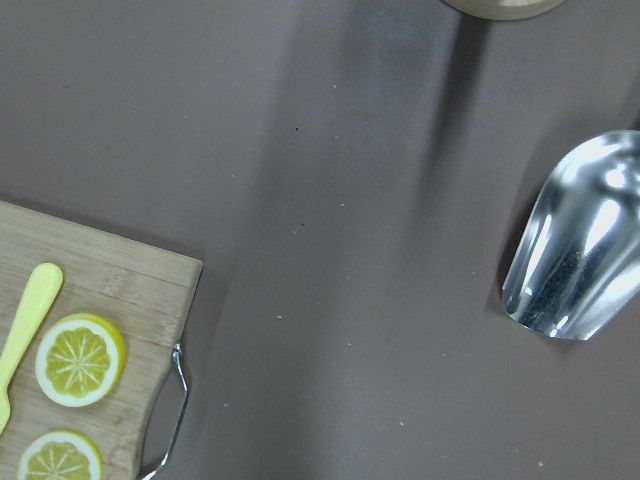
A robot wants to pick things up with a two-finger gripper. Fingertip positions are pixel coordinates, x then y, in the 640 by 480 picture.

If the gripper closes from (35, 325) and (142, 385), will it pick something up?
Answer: Yes

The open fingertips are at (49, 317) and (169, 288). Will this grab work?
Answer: No

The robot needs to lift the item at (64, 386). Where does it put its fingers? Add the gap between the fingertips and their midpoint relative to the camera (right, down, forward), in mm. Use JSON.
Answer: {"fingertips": [[69, 300], [104, 414]], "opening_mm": 83, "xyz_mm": [-164, 83, 324]}

